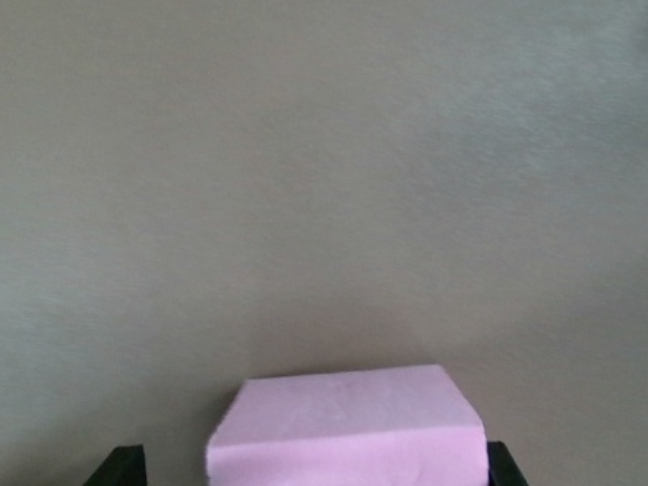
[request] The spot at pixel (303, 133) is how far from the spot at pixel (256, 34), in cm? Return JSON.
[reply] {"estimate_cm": 3.5}
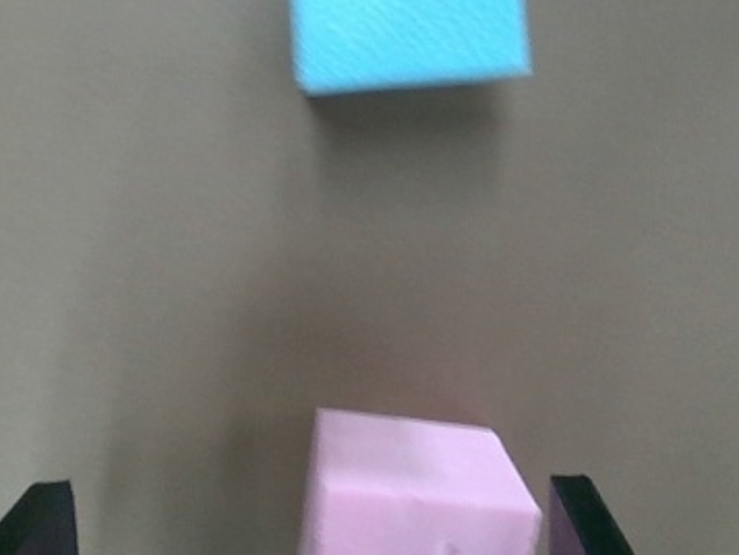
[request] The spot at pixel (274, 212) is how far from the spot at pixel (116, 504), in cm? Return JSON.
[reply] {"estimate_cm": 11.6}
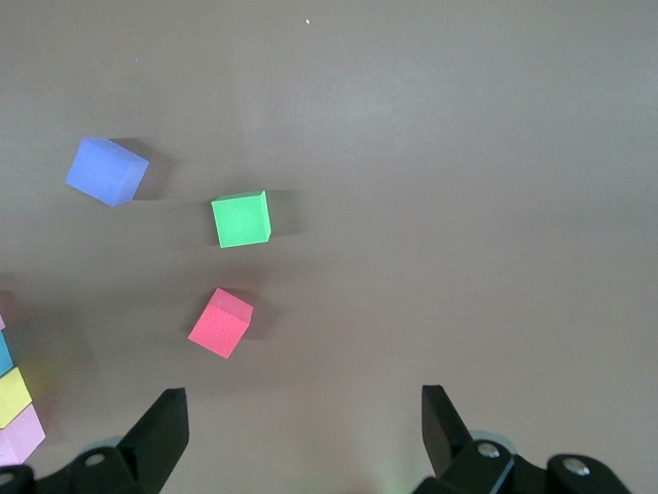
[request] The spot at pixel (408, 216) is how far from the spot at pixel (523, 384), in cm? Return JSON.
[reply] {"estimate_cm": 35.6}
